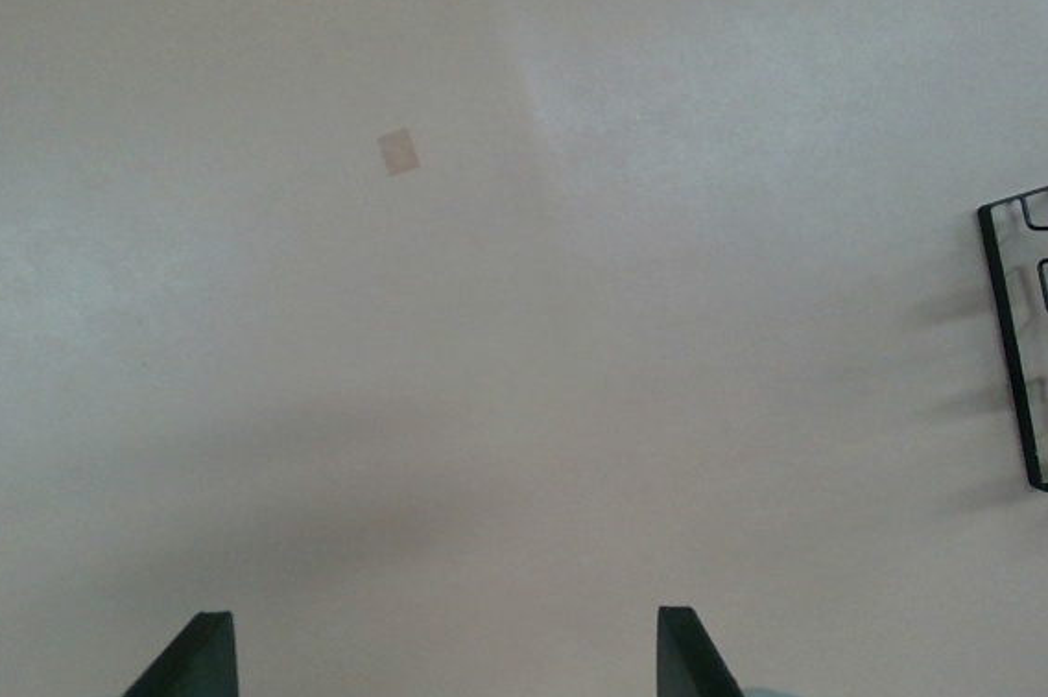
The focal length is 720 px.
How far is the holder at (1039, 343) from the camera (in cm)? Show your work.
Real size ≈ 22.4 cm
Edge pixels: (1028, 192), (1028, 482)
Apparent size = 482 − 192 = 290 px
Depth = focal length × real size / apparent size = 720 × 22.4 / 290 = 55.6 cm
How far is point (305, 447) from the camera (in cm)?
55.9
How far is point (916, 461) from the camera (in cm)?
55.7
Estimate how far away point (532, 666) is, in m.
0.583
